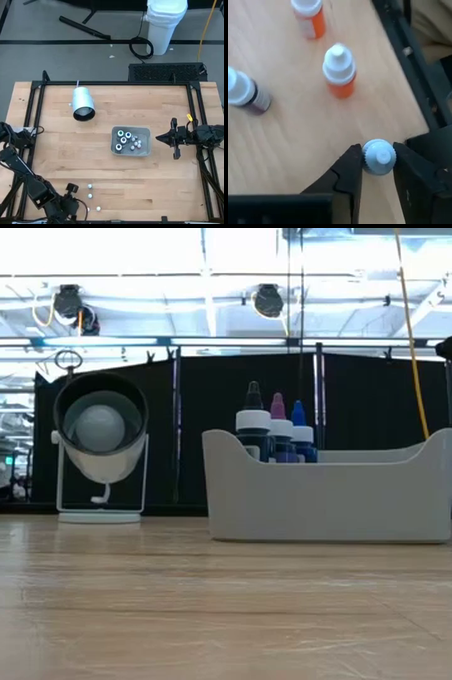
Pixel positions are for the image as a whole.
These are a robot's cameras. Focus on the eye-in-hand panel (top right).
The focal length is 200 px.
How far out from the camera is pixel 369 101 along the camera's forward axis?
13.8cm

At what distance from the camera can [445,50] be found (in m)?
0.49

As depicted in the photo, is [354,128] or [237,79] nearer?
[237,79]

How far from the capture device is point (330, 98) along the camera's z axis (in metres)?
0.14

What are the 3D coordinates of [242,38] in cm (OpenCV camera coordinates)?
(-7.0, -5.3, 15.1)

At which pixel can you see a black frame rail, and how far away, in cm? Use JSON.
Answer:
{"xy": [417, 68], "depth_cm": 14.4}

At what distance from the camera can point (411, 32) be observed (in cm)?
15.0

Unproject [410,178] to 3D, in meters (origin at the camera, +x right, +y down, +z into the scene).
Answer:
(0.027, 0.026, 0.075)

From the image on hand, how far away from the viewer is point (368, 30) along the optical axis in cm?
15.0

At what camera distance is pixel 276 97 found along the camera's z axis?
0.14m

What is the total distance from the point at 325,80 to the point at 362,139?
1.89 inches

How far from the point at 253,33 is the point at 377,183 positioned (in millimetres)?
137

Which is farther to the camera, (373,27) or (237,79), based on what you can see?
(373,27)

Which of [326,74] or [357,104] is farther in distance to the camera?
[357,104]

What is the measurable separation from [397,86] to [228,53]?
4.77 inches

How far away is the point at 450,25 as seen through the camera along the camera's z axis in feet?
1.49

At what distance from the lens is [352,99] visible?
0.14 metres

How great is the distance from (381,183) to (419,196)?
0.203ft
